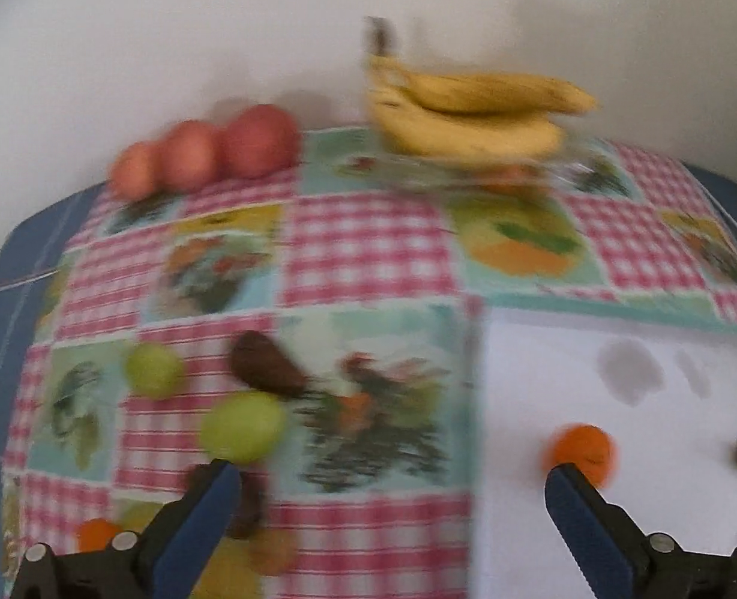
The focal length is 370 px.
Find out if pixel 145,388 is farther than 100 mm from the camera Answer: yes
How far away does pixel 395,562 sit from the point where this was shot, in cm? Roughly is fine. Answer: 16 cm
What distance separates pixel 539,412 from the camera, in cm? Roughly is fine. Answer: 19 cm
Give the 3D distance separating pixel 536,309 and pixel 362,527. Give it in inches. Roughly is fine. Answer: 6 in
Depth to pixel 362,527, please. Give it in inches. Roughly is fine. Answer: 7 in
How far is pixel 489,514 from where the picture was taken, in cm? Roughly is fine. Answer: 16 cm
